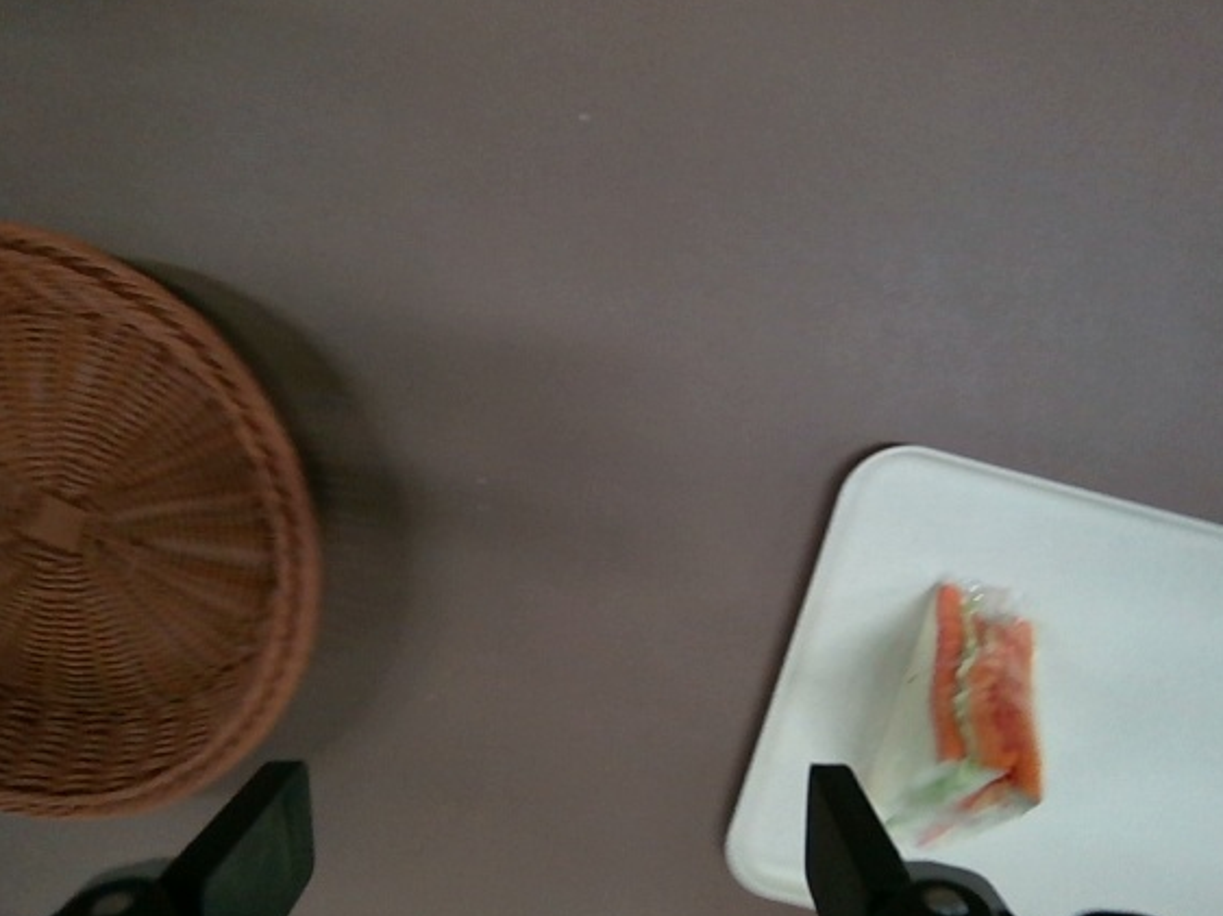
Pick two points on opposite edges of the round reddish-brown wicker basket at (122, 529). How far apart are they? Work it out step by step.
True size ≈ 27.0 cm
Edge pixels: (122, 266), (122, 810)
Apparent size = 810 - 266 = 544 px
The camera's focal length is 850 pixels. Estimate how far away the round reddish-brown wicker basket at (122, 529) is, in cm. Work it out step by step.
Distance = focal length × true size / apparent size = 850 × 27.0 / 544 = 42.2 cm
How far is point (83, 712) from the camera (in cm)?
45.8
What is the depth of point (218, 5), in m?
0.390
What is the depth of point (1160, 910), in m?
0.471
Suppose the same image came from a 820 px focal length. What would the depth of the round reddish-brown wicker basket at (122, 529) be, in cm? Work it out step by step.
Distance = focal length × true size / apparent size = 820 × 27.0 / 544 = 40.7 cm
